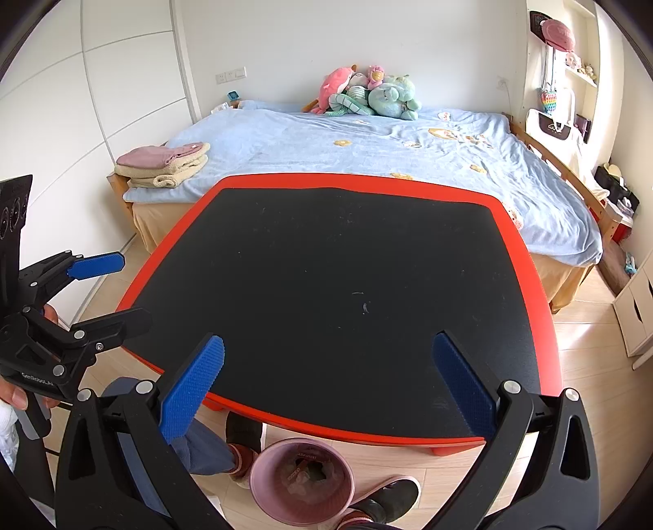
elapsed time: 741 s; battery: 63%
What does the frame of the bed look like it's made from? The bed frame looks like it's made of wood.
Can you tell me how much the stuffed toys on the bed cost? No, I can't tell their price
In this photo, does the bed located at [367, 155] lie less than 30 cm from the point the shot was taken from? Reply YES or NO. NO
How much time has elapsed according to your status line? 741 s
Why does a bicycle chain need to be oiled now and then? Oil reduces friction and wear and helps keep the chain from rusting.
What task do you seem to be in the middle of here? Possibly tidying or clearing a table
